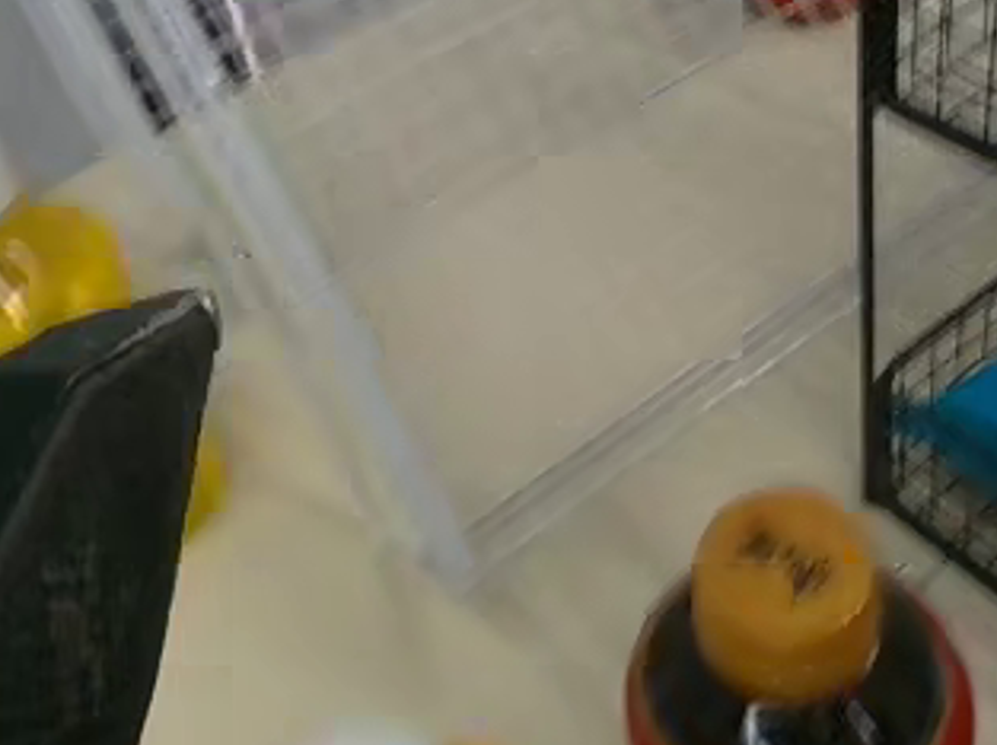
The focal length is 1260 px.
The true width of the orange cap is 1.1 inches.
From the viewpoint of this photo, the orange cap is 7.7 inches away.
